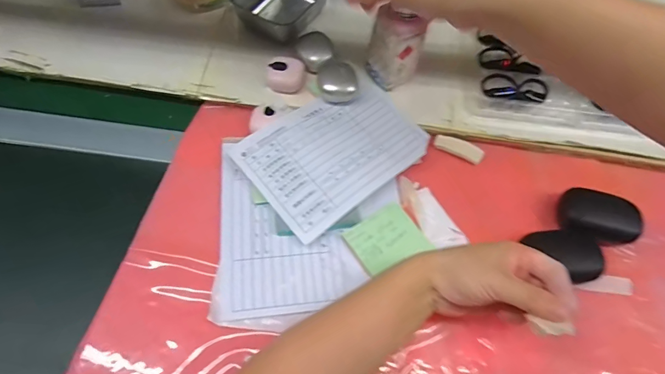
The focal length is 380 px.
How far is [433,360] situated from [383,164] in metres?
0.214

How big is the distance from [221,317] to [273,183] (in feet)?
0.481

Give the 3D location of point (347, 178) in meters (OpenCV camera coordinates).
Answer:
(0.016, -0.010, 0.424)

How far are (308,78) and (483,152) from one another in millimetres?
247

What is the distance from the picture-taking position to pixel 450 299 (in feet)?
1.032

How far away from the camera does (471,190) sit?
1.536 ft

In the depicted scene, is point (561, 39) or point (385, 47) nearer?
point (561, 39)

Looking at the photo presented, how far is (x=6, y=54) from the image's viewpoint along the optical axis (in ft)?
1.662

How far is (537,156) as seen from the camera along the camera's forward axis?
0.485m

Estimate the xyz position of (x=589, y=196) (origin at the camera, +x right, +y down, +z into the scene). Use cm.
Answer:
(29.7, 1.0, 43.7)

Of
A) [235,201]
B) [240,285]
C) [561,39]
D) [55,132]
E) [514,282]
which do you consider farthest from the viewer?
[55,132]

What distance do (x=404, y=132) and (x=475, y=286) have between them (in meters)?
0.226

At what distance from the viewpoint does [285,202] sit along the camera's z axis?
0.410 meters

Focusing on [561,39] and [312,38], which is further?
[312,38]

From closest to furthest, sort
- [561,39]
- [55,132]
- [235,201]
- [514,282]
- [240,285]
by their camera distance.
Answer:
[561,39]
[514,282]
[240,285]
[235,201]
[55,132]

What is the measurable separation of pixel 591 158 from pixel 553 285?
0.863 ft

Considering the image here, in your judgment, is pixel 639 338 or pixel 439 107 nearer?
pixel 639 338

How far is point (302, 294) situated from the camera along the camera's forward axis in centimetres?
37.9

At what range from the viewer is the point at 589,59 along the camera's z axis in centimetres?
26.1

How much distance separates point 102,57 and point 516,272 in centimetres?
56.9

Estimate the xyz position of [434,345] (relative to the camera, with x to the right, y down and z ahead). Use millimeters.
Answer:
(99, 154, 366)

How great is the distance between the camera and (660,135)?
0.266 m

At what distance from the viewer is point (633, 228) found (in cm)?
41.6
